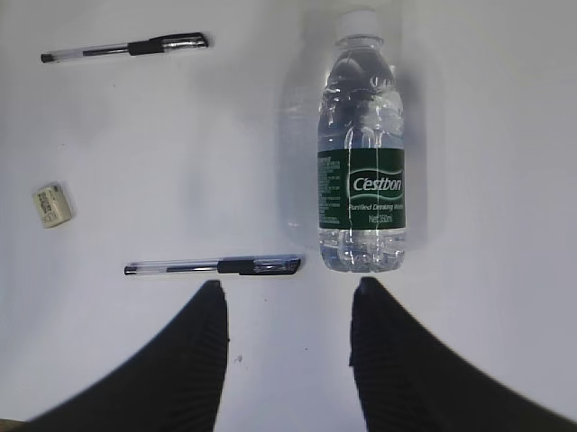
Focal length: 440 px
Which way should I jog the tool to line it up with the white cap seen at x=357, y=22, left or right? right
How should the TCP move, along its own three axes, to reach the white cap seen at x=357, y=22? 52 millimeters to the right; 57 millimeters up; 220 millimeters forward
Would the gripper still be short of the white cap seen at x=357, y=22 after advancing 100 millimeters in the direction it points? yes
